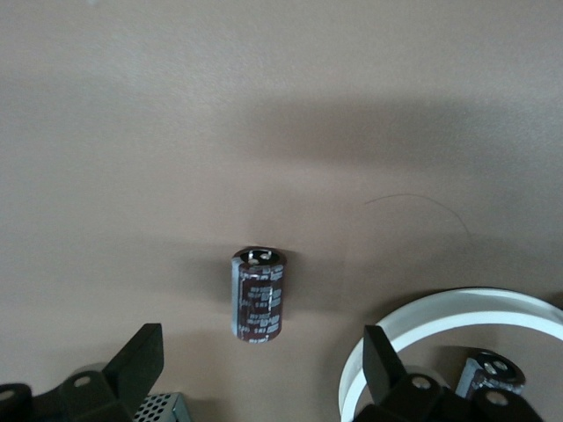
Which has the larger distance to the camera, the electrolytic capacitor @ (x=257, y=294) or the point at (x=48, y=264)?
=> The point at (x=48, y=264)
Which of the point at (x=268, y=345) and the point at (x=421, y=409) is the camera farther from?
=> The point at (x=268, y=345)
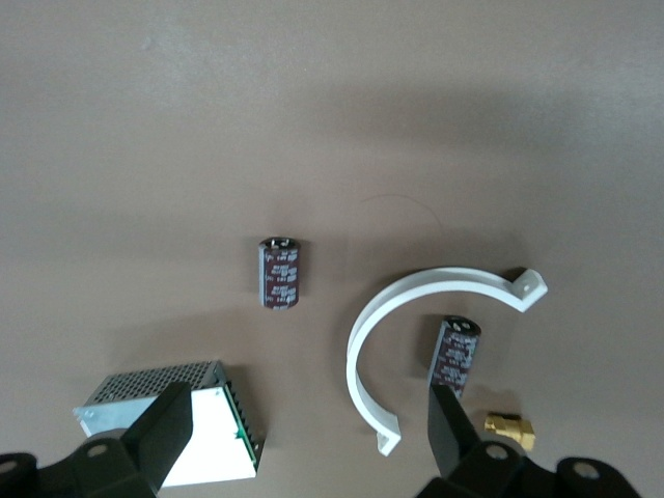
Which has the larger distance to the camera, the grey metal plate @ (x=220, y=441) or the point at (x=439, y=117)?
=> The grey metal plate @ (x=220, y=441)
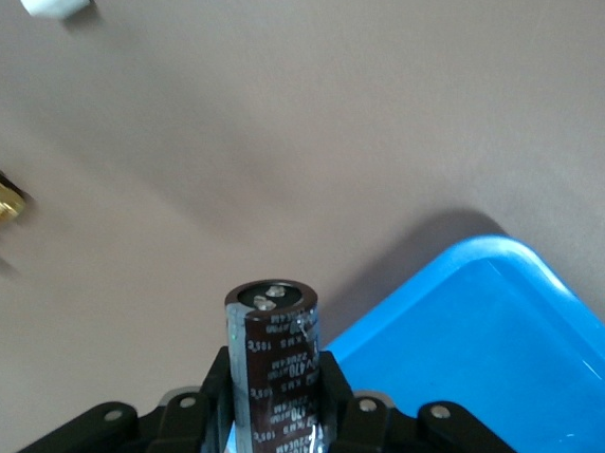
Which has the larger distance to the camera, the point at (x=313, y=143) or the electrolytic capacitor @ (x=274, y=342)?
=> The point at (x=313, y=143)
